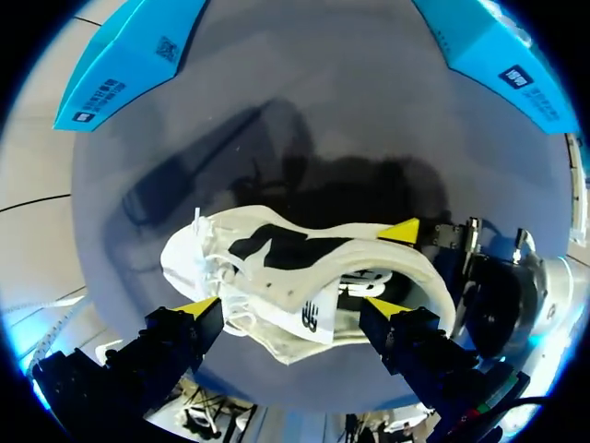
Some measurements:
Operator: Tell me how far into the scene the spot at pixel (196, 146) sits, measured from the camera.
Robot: 21.0 centimetres
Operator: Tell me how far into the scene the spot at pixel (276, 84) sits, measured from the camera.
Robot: 18.2 centimetres
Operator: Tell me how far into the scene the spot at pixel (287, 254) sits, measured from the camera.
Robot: 13.7 centimetres
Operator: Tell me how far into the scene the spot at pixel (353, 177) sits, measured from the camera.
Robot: 19.0 centimetres
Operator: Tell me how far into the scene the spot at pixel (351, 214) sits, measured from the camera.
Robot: 19.7 centimetres
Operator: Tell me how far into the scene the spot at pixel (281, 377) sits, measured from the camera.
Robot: 25.8 centimetres
